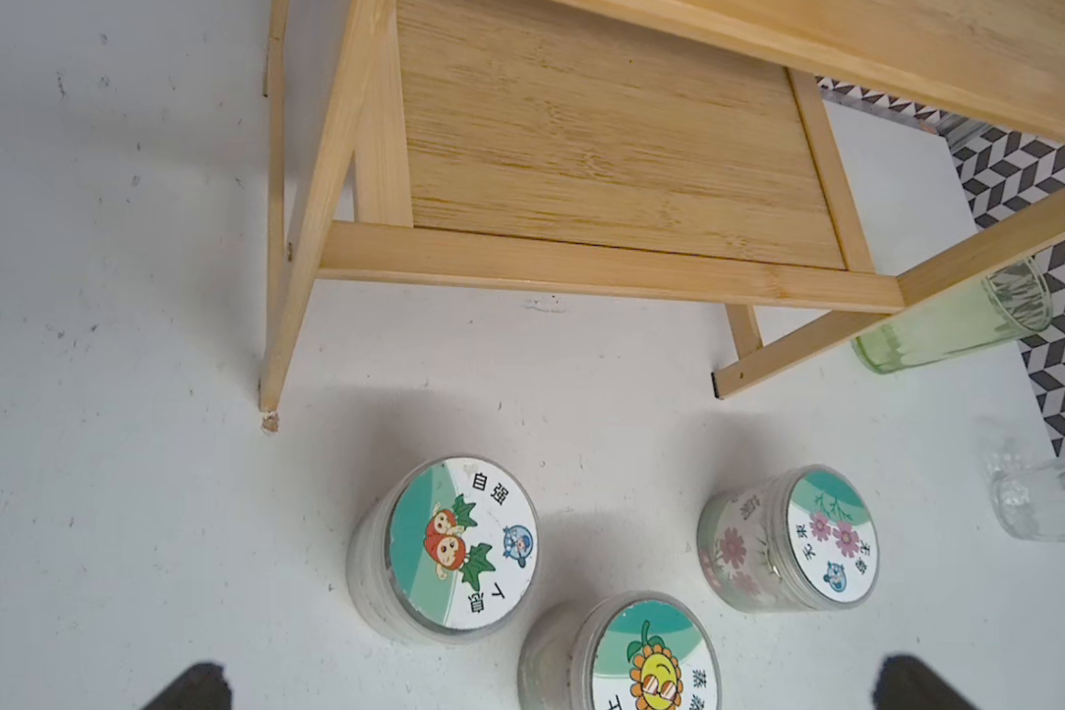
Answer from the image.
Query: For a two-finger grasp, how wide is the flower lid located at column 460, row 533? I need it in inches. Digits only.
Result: 3
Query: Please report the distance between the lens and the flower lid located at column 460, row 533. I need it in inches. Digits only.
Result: 13
